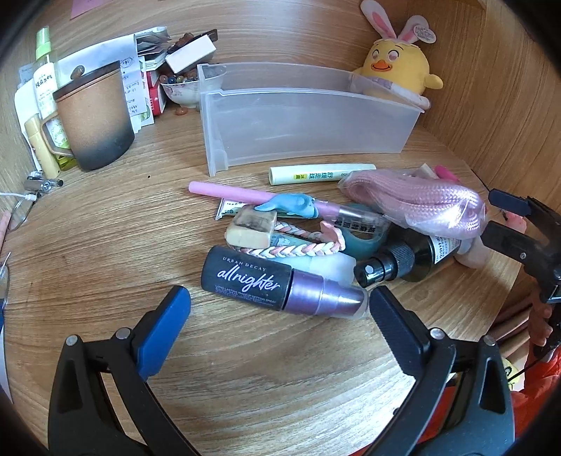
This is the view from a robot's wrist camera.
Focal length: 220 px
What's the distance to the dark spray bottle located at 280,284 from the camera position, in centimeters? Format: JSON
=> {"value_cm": 9.9}
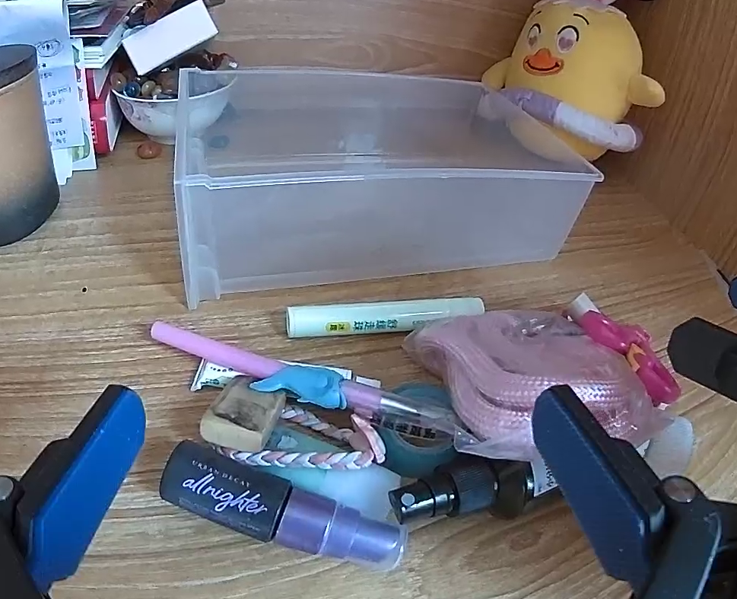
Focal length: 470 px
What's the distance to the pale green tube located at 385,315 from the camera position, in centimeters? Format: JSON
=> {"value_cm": 23.6}
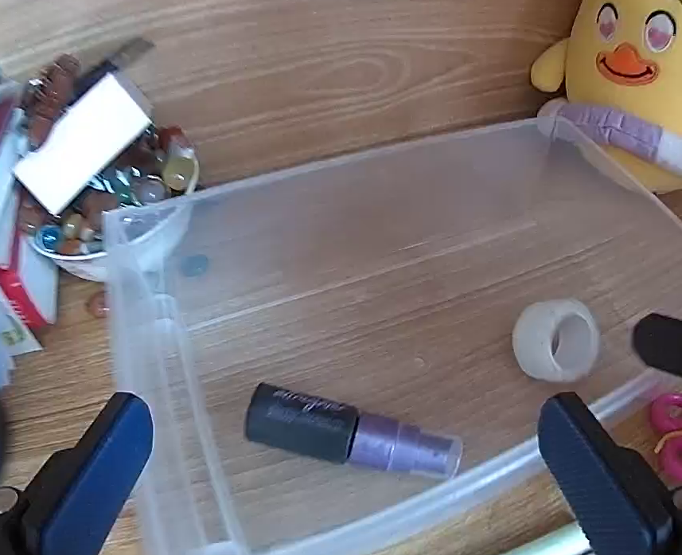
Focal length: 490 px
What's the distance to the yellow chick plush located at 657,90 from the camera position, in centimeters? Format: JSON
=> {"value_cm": 25.0}
